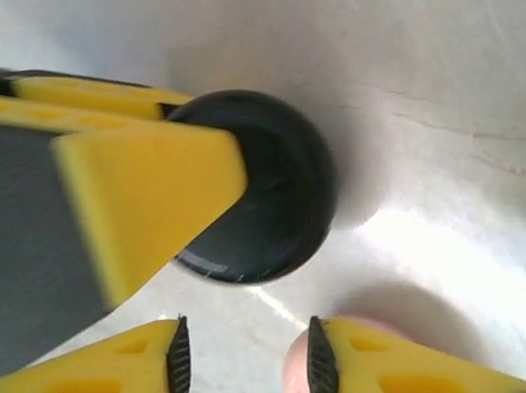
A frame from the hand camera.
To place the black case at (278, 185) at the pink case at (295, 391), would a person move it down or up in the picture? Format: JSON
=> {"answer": "down"}
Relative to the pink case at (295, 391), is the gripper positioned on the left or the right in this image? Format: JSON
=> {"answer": "left"}
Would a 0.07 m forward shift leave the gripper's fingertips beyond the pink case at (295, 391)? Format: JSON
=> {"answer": true}
